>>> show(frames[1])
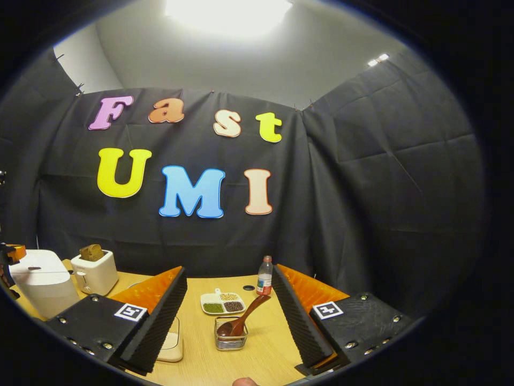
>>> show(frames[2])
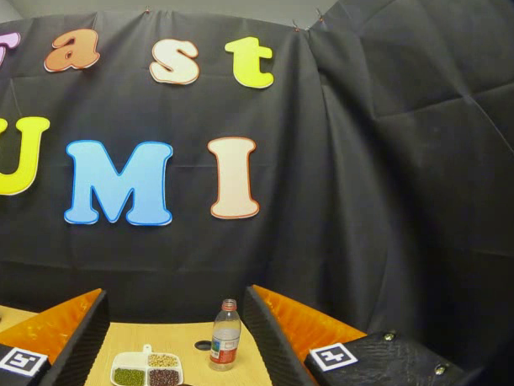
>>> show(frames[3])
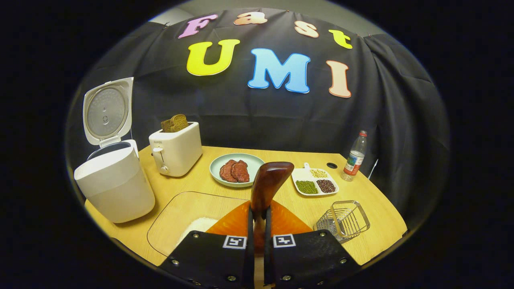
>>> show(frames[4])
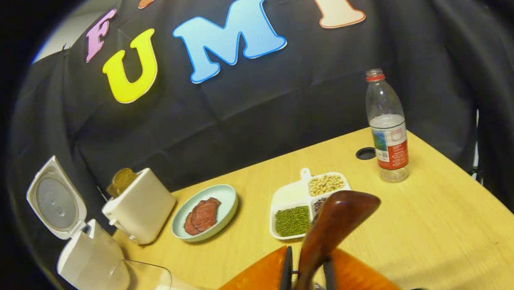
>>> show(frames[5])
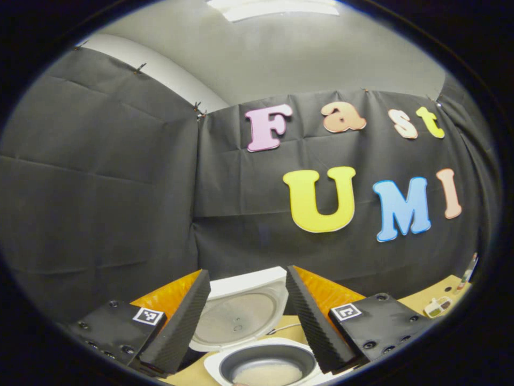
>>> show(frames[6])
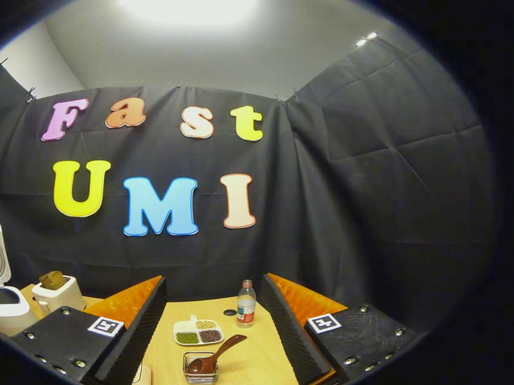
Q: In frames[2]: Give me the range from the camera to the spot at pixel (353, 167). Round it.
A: 85 centimeters.
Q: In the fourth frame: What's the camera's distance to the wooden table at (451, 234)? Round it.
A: 14 centimeters.
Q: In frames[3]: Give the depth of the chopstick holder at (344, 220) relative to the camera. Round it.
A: 23 centimeters.
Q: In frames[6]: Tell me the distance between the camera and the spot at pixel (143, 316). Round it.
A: 7 centimeters.
